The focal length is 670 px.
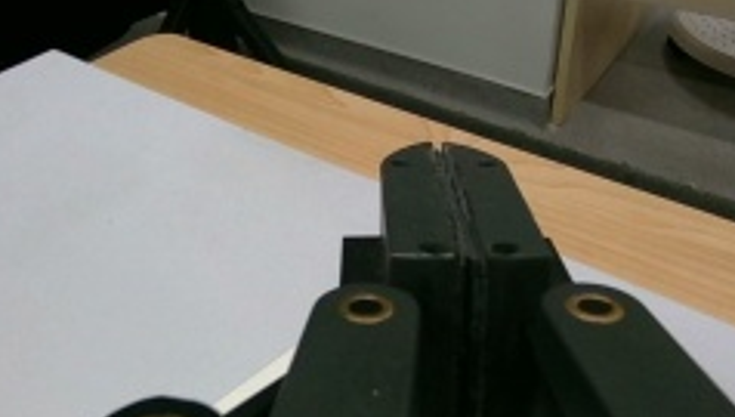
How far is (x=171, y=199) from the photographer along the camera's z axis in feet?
1.196

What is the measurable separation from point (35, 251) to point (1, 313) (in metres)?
0.040

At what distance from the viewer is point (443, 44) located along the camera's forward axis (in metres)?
1.577

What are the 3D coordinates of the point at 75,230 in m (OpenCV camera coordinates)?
(-0.150, 0.011, 0.348)

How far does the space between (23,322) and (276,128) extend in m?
0.205

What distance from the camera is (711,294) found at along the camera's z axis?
324 millimetres

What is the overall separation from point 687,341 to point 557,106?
1.298 m

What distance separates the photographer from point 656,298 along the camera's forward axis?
0.297 m

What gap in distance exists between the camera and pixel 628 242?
1.163 ft

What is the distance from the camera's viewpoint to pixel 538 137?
1.524m

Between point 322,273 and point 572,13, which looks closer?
point 322,273

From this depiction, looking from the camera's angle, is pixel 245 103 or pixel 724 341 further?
pixel 245 103

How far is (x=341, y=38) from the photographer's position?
172.9 centimetres

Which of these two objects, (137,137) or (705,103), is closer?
(137,137)

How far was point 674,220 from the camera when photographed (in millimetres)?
366

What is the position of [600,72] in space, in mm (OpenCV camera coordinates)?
(600, -351, 1698)

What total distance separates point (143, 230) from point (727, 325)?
0.276 meters

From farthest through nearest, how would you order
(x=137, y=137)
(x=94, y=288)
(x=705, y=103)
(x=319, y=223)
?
1. (x=705, y=103)
2. (x=137, y=137)
3. (x=319, y=223)
4. (x=94, y=288)

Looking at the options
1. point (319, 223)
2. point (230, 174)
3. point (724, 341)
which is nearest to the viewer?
point (724, 341)

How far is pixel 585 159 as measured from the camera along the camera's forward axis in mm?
1449

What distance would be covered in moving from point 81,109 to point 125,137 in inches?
2.09

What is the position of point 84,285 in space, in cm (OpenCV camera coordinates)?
(-13.1, 3.5, 31.7)

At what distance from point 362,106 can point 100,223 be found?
197 millimetres
